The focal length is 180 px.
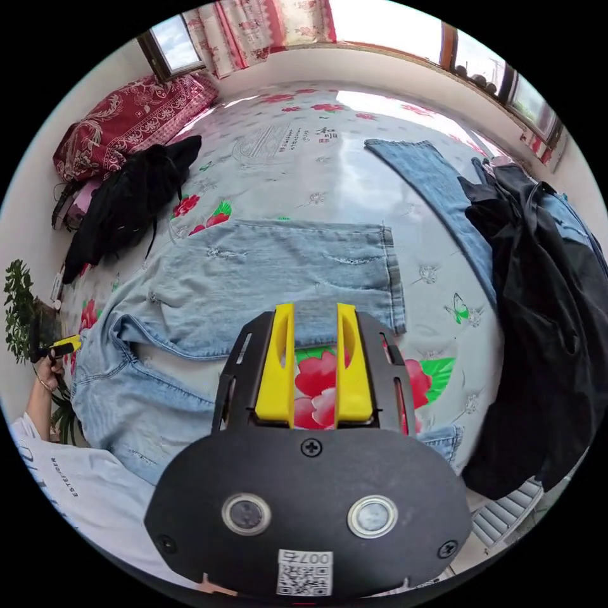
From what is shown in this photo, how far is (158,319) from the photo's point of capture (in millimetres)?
301

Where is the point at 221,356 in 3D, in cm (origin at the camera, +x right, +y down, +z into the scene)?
(-14.4, 7.7, 28.4)

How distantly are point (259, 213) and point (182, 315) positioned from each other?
0.27 metres

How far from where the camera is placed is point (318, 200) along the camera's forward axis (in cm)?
35.6

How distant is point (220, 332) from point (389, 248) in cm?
35.5

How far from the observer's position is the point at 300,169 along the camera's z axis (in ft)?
1.28

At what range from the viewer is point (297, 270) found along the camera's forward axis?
318 mm

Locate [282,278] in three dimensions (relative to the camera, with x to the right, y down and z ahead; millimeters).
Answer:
(-41, -58, 317)

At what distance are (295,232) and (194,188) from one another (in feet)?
1.36

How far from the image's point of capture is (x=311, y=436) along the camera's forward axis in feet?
0.16

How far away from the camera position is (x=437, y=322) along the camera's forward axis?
0.892 feet

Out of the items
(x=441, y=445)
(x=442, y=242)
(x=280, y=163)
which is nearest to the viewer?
(x=441, y=445)

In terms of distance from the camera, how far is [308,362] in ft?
0.91

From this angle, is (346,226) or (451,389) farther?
(346,226)

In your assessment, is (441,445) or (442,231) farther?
(442,231)

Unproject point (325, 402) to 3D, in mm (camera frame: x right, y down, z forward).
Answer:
(32, 143, 259)

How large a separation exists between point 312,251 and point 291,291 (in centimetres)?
8.8

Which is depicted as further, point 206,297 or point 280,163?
point 280,163

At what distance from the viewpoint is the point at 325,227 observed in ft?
1.10

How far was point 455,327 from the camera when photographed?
0.872ft

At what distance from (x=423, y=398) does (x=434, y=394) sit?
2.3cm

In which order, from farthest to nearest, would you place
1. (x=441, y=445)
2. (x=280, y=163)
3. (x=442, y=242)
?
(x=280, y=163) → (x=442, y=242) → (x=441, y=445)

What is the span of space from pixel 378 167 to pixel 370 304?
407mm
